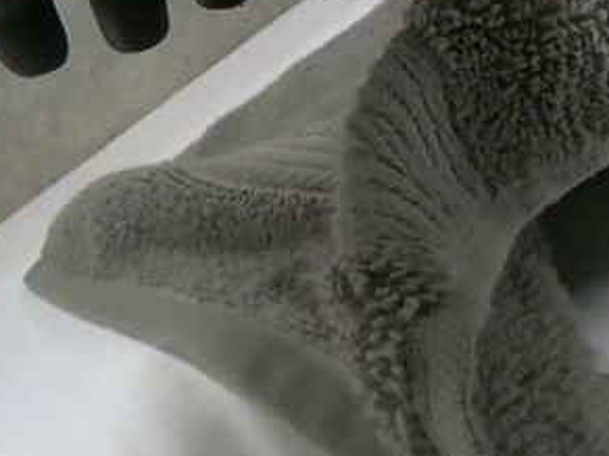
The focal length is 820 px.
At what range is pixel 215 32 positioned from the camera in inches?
26.94

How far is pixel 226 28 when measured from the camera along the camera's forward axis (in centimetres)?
68.8

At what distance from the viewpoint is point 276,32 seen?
26.73 inches

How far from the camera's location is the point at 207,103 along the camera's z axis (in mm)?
624

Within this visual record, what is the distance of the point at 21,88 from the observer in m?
0.633

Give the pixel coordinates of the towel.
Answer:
(501, 188)

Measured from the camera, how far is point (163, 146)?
23.52 inches

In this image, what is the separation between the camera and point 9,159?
63.7 centimetres

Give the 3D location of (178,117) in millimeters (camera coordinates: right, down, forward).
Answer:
(-93, -82, 630)

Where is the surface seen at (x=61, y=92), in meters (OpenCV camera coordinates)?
(-0.183, -0.102, 0.645)

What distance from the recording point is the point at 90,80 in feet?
2.139
